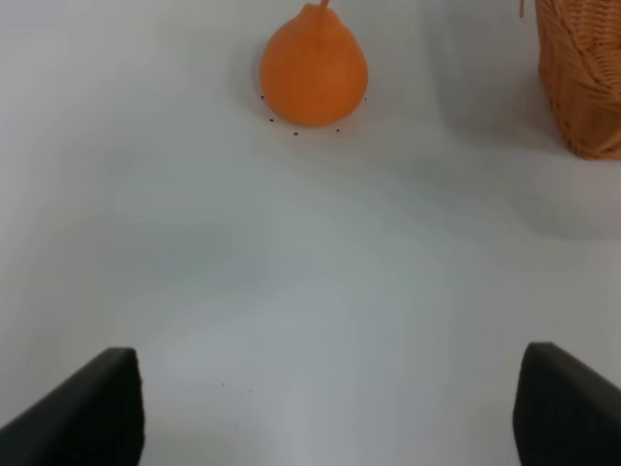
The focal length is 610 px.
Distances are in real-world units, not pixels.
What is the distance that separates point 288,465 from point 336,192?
19.6 cm

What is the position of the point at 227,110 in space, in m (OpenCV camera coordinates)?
(-0.067, -0.098, 0.495)

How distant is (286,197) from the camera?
0.450 meters

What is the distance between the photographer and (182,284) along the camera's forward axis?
41.0 cm

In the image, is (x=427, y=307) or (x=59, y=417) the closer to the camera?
(x=59, y=417)

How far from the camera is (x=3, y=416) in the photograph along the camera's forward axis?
1.181 feet

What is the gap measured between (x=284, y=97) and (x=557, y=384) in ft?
1.272

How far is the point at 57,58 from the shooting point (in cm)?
52.1

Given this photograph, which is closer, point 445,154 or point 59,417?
point 59,417

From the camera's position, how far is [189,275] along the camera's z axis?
413 millimetres

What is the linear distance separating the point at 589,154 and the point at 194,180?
29.8cm

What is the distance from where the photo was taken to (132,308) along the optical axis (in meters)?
0.399

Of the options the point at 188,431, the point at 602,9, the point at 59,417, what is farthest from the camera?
the point at 602,9

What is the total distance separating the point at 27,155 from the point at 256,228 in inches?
7.22

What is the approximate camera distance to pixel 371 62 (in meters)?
0.529

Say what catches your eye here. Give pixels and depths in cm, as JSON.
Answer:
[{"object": "orange", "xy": [315, 68], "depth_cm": 44.3}, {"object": "basket", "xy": [588, 70], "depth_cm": 39.5}]

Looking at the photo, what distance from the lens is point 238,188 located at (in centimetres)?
45.3

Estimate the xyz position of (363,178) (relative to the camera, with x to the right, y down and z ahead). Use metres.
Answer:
(0.040, -0.041, 0.462)
